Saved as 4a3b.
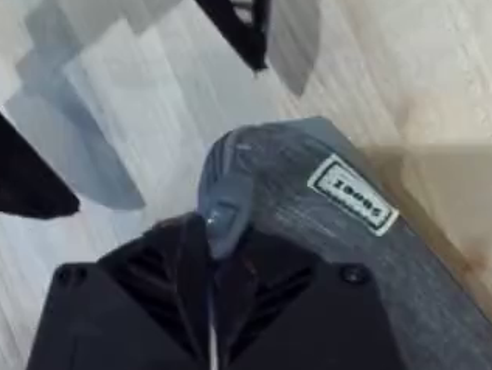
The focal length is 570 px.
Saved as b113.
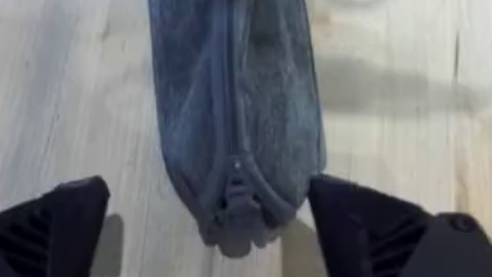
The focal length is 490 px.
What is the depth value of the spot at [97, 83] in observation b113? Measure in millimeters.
273 mm

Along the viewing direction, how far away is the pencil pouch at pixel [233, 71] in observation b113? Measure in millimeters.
199 mm

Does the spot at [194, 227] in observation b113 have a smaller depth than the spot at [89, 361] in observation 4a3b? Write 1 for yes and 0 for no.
0

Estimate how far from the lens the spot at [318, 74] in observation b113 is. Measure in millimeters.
293 mm

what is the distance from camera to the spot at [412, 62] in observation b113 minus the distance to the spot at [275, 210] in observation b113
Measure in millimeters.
87 mm

